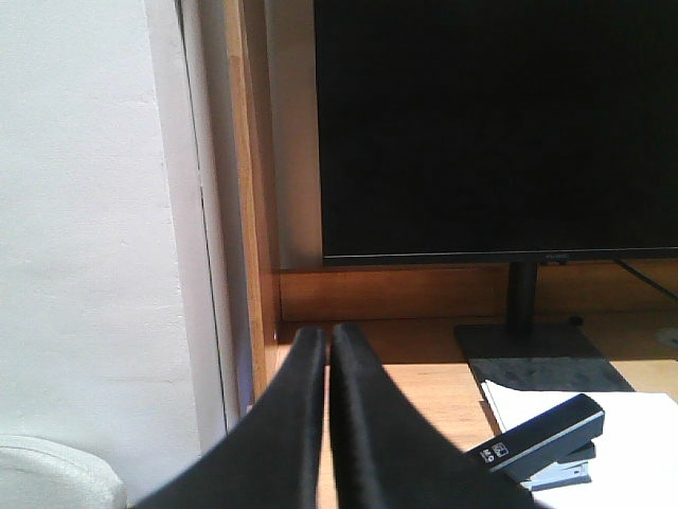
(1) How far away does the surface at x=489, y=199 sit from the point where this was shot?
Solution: 56.8 centimeters
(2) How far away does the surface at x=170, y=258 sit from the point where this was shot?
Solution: 52.5 centimeters
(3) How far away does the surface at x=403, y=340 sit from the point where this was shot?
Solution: 72.2 centimeters
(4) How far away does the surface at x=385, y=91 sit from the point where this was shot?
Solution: 53.6 centimeters
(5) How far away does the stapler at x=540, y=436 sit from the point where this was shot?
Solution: 44.5 centimeters
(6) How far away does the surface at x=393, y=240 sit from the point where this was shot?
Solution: 58.2 centimeters
